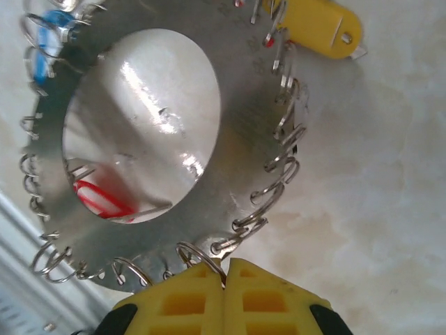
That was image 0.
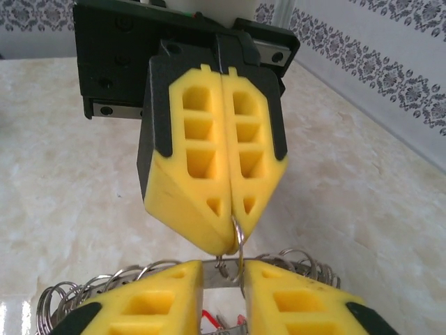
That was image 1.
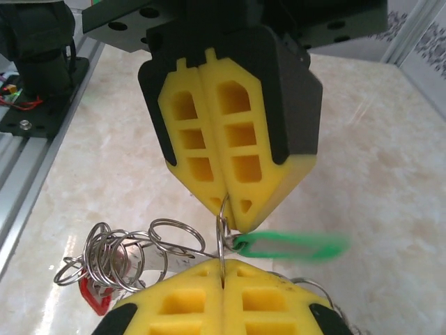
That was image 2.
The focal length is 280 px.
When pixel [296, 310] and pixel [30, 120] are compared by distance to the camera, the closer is pixel [296, 310].
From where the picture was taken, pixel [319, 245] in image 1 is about 13.4 inches away.
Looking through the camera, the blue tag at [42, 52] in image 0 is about 5.8 inches away.
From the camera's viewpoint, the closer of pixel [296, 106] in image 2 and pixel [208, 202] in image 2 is pixel [296, 106] in image 2.
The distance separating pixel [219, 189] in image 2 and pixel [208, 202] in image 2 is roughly 0.3 inches.
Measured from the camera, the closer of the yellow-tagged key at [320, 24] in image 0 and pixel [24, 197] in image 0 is the yellow-tagged key at [320, 24] in image 0.
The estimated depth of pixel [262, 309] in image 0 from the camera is 2.8 inches.
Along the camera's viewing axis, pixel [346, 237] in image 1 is 14.0 inches out.
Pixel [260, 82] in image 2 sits 3.0 inches from the camera.
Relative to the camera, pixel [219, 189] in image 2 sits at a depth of 4.0 inches.
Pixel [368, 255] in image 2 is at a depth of 13.1 inches.
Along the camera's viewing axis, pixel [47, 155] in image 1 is 15.3 inches out.
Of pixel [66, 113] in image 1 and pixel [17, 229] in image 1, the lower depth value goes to pixel [17, 229] in image 1.
